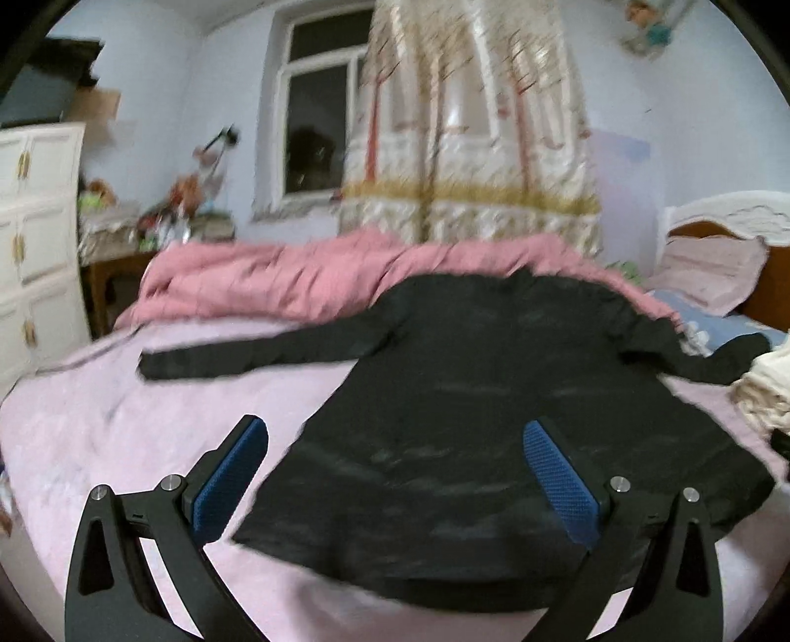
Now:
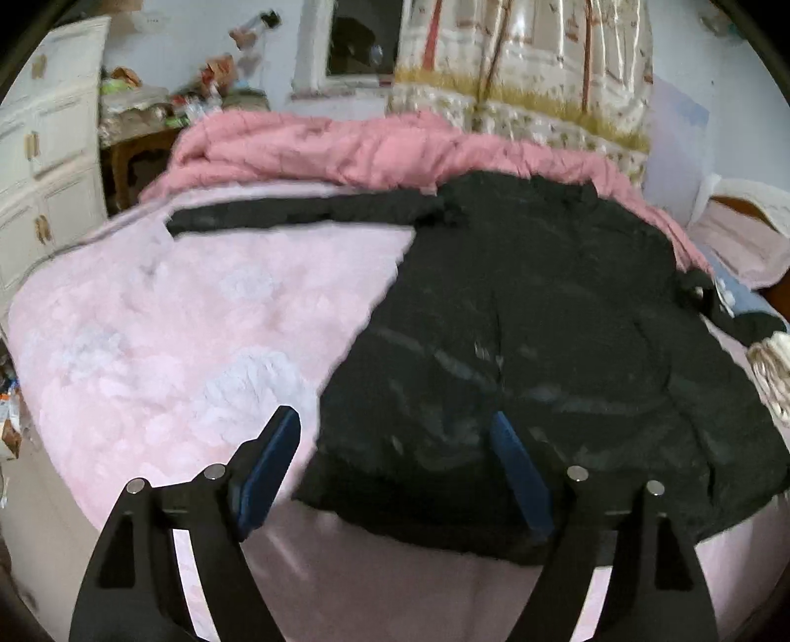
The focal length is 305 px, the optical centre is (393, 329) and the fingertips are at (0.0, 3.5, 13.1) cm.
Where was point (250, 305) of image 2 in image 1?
[179, 462]
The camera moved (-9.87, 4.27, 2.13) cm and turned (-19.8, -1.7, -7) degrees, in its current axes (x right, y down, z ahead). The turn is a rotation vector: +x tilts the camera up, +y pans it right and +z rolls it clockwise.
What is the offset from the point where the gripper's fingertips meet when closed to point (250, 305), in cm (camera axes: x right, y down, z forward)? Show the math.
Match in image 1: (179, 462)
Lens distortion: too large to triangulate
Depth ≈ 24.6 cm
Right of the camera ≈ -12.5 cm
Down from the camera ≈ -2.1 cm
From the fingertips = (right, down, depth) - fingertips = (-12.5, -2.1, 24.6) - (0.0, 3.5, 13.1) = (-12.5, -5.6, 11.5) cm
Would the fingertips close on that exact spot? no
